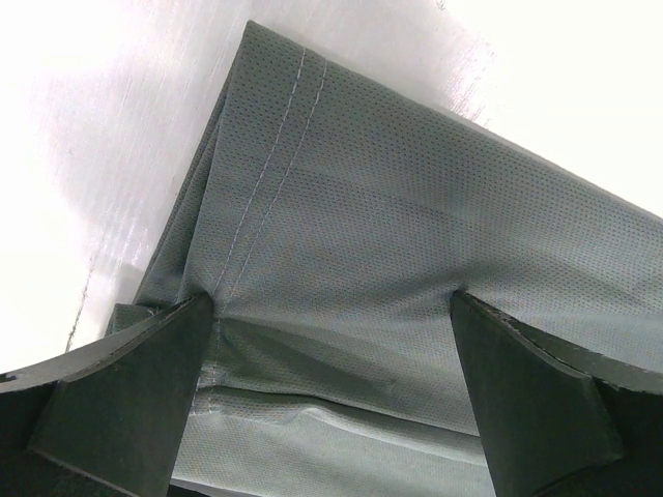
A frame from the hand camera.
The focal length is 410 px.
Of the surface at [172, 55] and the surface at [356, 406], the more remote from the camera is the surface at [356, 406].
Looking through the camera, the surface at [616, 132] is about 0.11 m away.
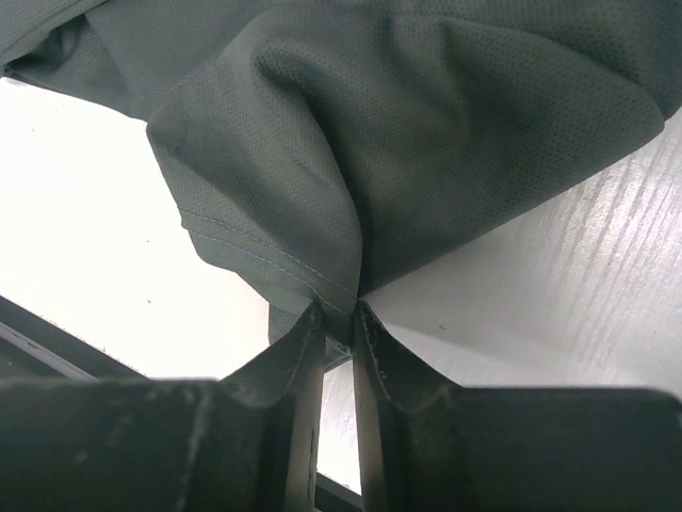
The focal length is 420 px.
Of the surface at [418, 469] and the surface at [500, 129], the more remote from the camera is the surface at [500, 129].
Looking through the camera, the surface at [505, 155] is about 0.12 m away.
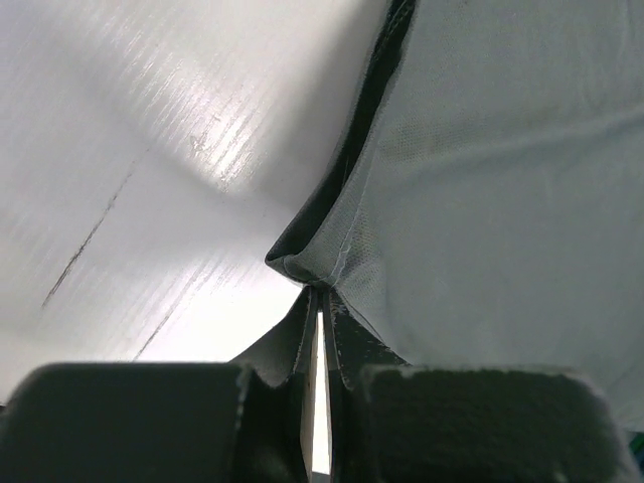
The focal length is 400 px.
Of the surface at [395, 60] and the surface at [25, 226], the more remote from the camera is the surface at [395, 60].
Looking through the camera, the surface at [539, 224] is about 0.23 m away.
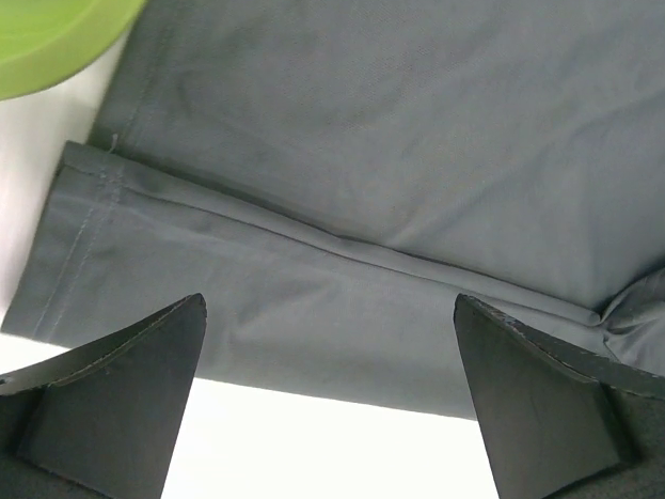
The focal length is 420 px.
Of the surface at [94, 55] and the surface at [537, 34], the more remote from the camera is the surface at [537, 34].
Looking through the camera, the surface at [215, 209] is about 0.21 m away.
